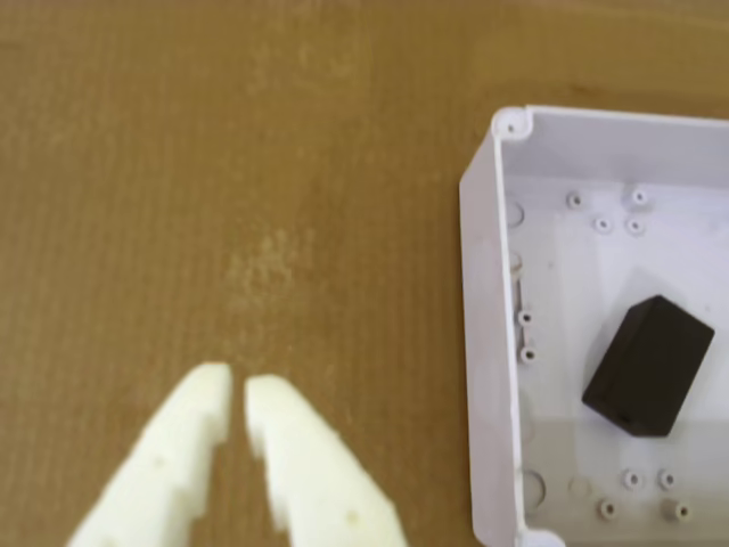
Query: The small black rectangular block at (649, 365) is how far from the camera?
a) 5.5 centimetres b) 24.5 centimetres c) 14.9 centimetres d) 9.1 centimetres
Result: b
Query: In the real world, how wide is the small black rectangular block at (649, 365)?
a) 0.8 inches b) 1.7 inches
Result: a
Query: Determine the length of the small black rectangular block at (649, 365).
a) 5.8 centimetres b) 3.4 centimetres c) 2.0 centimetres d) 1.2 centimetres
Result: b
